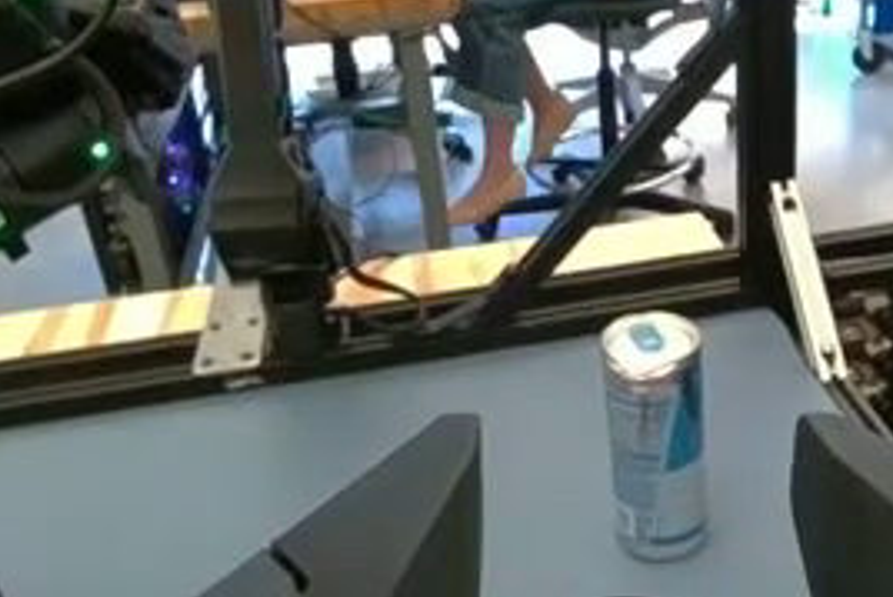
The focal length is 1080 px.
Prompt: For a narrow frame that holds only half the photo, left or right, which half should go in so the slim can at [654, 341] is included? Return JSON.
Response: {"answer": "right"}

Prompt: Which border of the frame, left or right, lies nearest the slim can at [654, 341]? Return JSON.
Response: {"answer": "right"}

